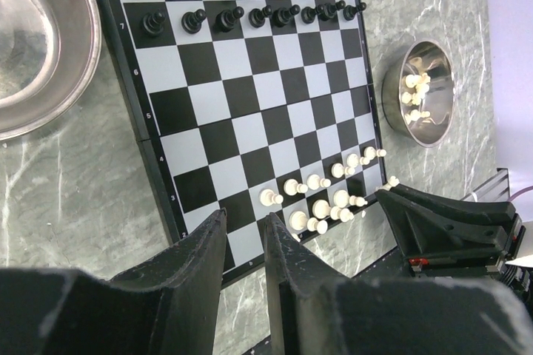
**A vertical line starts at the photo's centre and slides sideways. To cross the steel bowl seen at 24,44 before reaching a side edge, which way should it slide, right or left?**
Left

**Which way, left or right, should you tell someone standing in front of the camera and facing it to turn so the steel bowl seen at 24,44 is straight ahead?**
Right

